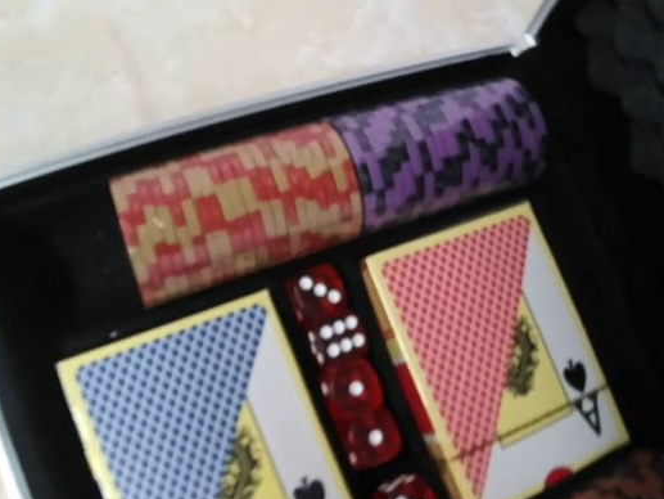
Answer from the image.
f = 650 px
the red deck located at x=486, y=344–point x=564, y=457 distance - 4.6 centimetres
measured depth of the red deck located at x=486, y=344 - 20.4 centimetres
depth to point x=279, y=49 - 24.5 centimetres
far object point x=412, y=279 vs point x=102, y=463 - point x=412, y=279
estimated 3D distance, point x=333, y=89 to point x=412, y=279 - 6.6 centimetres
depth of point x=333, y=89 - 20.8 centimetres
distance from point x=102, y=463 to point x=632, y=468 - 16.5 centimetres
